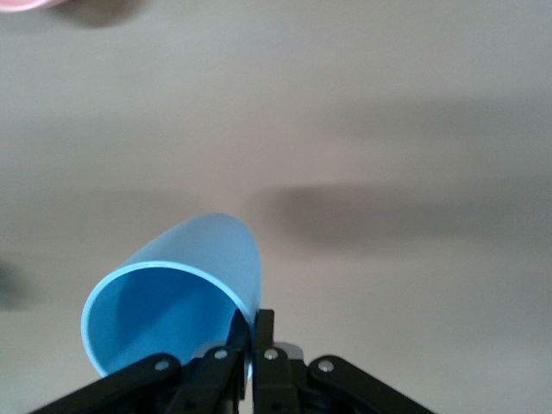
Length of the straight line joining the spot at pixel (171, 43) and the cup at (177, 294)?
21.3 centimeters.

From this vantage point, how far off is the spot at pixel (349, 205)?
32.9 centimeters.

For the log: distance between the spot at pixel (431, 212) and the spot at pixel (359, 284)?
10.8 centimeters.

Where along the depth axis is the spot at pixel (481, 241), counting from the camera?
33.0 centimeters.

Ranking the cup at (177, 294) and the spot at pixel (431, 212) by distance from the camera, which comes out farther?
The spot at pixel (431, 212).

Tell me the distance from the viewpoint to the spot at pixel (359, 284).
36.6 centimeters.

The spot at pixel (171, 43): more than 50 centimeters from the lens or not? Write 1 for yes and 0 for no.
0

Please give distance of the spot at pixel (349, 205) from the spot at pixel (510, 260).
17.4 centimeters.

